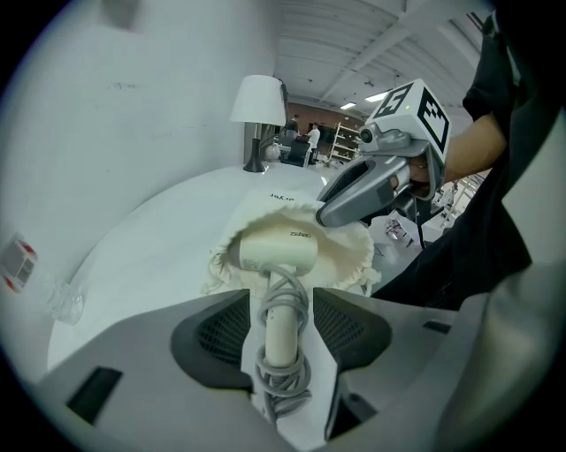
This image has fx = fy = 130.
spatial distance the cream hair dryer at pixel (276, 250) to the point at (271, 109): 45.1 cm
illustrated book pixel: not visible
